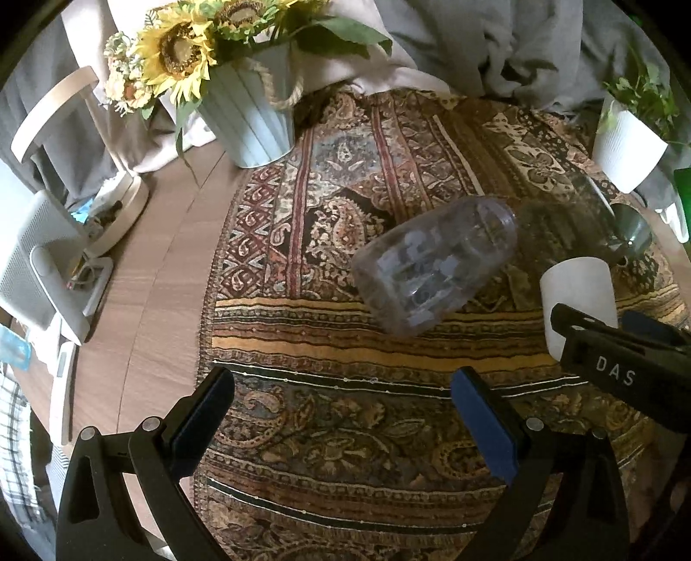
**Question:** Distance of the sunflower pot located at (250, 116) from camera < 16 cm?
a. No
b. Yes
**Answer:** a. No

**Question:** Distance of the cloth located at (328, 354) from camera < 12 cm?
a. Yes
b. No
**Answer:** b. No

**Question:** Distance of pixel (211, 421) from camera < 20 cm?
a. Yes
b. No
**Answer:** a. Yes

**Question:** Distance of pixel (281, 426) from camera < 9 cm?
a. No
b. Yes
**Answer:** a. No

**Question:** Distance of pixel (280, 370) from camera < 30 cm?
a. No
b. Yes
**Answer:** b. Yes

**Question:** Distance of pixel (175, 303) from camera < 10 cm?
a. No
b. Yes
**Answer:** a. No

